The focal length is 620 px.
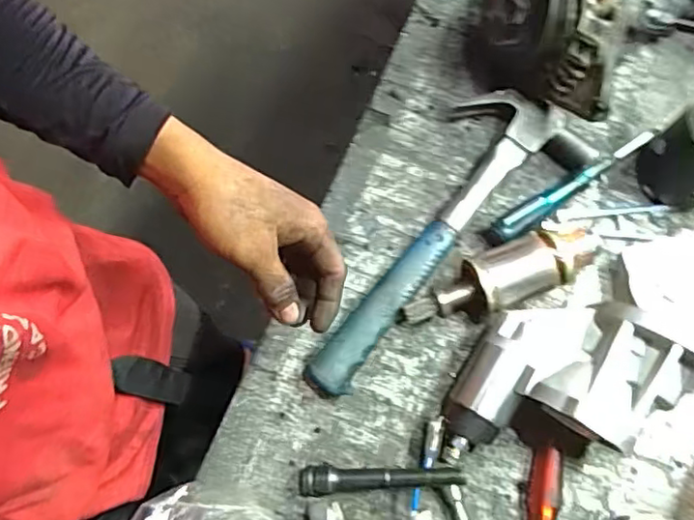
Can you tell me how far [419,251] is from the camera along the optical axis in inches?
21.36

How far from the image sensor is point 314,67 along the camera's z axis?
1.643 m

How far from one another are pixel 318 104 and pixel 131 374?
1.249 meters

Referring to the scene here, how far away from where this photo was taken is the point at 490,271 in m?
0.520

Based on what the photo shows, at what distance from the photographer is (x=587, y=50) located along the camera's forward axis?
0.509m

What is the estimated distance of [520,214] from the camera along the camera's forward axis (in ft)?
1.828

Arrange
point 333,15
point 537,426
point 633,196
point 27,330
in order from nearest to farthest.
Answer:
point 27,330 → point 537,426 → point 633,196 → point 333,15

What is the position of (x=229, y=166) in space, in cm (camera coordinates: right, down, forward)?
(-7.8, -6.2, 41.0)

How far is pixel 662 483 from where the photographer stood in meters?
0.529

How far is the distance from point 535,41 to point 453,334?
0.265 meters

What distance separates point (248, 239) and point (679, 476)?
0.423m

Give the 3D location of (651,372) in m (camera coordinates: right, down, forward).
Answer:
(0.231, 0.085, 0.470)

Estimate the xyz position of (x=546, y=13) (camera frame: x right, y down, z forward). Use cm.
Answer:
(16.9, -20.8, 52.3)

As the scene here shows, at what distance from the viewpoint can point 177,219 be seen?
143.3cm

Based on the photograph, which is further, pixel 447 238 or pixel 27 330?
pixel 447 238

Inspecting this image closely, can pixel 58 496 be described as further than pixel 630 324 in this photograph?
No

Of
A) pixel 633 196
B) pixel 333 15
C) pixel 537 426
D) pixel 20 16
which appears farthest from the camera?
pixel 333 15

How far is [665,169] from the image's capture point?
569 mm

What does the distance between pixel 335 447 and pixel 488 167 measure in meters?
0.283

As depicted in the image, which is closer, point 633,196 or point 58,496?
point 58,496

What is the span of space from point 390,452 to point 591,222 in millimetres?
281

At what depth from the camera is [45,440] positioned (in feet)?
1.242

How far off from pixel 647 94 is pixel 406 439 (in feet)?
1.366
